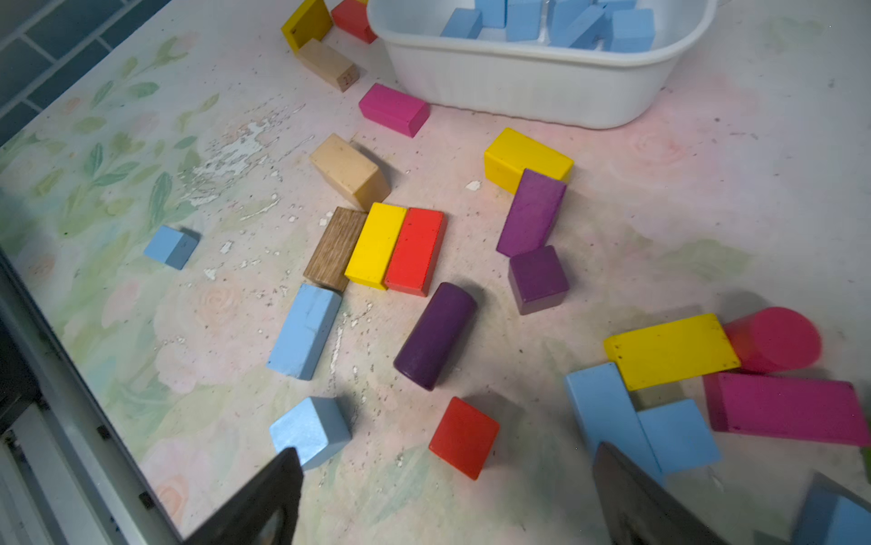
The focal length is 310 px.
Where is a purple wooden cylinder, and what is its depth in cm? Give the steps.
Position in the image: (422, 358)
Endpoints: (411, 379), (461, 288)
Size in the image = √((461 − 411)² + (379 − 288)²) = 104 px
True size ≈ 6.0 cm
Distance from the camera = focal length × true size / size in the image = 310 × 6.0 / 104 = 17.9 cm
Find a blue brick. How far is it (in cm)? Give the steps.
Position in the image: (295, 356)
Endpoints: (284, 323), (326, 339)
Size in the image = √((326 − 284)² + (339 − 323)²) = 45 px
True size ≈ 3.2 cm
Distance from the camera = focal length × true size / size in the image = 310 × 3.2 / 45 = 22.0 cm
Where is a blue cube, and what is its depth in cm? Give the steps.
Position in the image: (170, 246)
Endpoints: (152, 237), (189, 256)
Size in the image = √((189 − 152)² + (256 − 237)²) = 42 px
True size ≈ 3.5 cm
Distance from the camera = focal length × true size / size in the image = 310 × 3.5 / 42 = 25.8 cm
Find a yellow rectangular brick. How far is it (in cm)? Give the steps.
Position in the image: (685, 349)
Endpoints: (617, 365), (728, 339)
Size in the image = √((728 − 617)² + (365 − 339)²) = 114 px
True size ≈ 6.2 cm
Distance from the camera = focal length × true size / size in the image = 310 × 6.2 / 114 = 16.9 cm
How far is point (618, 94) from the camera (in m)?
0.211
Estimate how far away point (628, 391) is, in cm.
18.2
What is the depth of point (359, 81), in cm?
31.9
